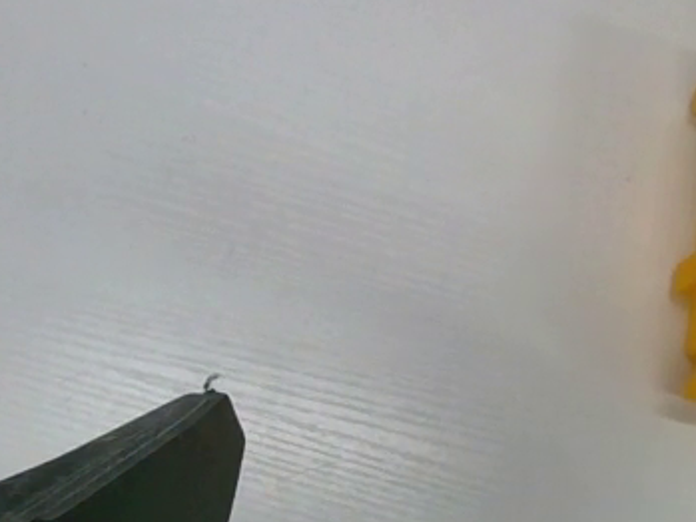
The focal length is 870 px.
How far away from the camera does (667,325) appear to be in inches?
13.94

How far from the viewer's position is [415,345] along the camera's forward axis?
0.34 m

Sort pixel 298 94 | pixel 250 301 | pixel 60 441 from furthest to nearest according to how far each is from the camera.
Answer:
pixel 298 94, pixel 250 301, pixel 60 441

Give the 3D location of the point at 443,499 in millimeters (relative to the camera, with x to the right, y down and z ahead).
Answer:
(37, 90, 323)

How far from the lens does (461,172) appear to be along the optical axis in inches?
14.45

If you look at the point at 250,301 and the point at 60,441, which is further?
the point at 250,301

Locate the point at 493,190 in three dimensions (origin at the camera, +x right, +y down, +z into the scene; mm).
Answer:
(62, -30, 366)

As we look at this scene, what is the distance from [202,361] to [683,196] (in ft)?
0.72

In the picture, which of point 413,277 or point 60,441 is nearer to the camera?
point 60,441

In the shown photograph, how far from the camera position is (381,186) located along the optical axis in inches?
14.23

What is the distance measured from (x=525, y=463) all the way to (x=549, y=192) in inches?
4.62

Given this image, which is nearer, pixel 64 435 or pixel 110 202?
pixel 64 435

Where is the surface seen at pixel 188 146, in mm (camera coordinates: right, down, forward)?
(-60, -44, 359)

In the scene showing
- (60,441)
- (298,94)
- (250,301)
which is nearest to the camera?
(60,441)

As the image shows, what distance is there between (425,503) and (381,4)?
8.44 inches

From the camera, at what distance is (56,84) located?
361mm

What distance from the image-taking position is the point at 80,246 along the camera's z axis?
1.121 feet

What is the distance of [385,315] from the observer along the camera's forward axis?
1.128ft

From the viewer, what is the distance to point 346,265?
34.9 centimetres

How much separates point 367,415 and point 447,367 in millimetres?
37

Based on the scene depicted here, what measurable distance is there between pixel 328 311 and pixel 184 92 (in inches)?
4.17

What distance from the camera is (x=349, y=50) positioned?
380 mm

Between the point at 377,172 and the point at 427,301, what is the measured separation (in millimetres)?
58
